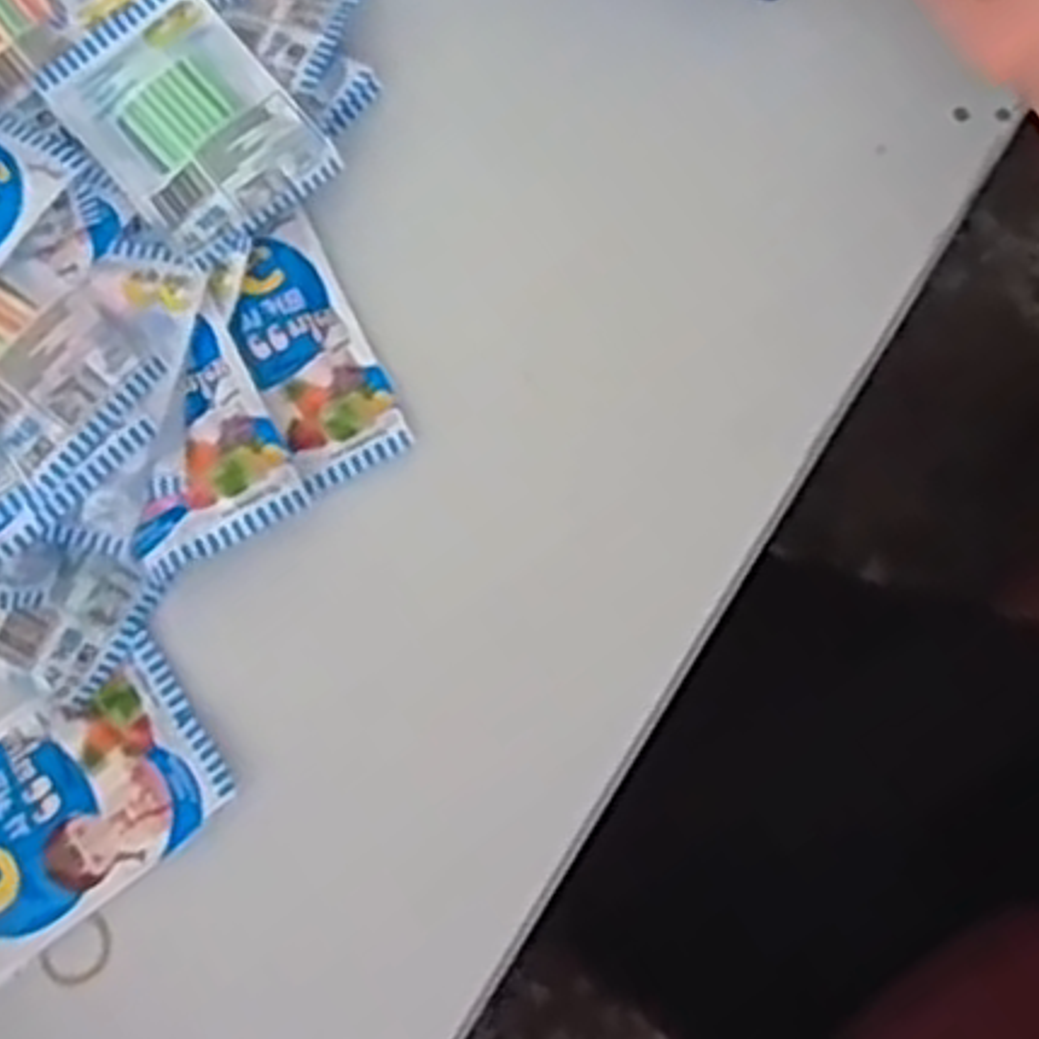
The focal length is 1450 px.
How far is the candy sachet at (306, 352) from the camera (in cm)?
47.4
